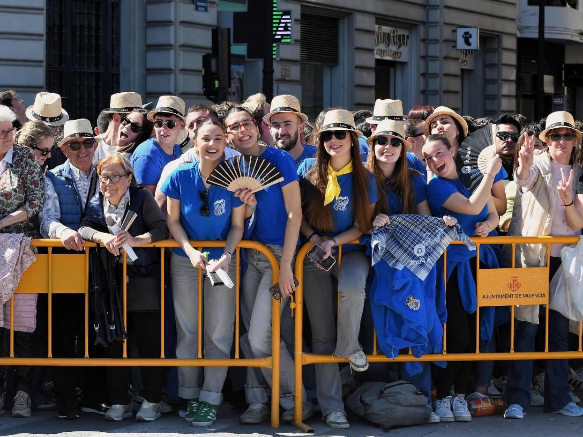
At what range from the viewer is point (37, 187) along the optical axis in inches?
243

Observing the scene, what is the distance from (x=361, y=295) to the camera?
5.94m

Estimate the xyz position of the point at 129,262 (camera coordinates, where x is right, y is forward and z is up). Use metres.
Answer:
(-1.06, 6.07, -0.28)

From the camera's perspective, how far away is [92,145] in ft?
21.4

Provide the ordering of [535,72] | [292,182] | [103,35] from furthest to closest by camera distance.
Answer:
1. [535,72]
2. [103,35]
3. [292,182]

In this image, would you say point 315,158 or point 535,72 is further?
point 535,72

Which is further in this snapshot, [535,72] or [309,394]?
[535,72]

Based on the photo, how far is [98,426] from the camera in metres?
6.00

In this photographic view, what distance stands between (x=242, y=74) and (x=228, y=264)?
518 inches

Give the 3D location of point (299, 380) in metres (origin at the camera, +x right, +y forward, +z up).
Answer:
(0.05, 6.03, -1.05)

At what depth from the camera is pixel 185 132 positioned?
7752mm

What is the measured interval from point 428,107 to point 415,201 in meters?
2.90

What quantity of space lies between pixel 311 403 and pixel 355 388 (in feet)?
1.24

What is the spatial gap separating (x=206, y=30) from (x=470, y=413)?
475 inches

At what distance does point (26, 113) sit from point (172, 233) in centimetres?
322

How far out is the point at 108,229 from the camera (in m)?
6.09

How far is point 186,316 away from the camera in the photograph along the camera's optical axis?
609 cm

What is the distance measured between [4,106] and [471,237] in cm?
327

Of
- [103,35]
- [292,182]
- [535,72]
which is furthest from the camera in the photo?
[535,72]

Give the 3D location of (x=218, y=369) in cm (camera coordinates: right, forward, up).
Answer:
(-48, 611, -99)

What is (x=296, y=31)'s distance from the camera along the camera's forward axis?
19.2m

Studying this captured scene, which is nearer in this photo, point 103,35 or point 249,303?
point 249,303

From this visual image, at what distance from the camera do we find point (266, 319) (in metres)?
5.97
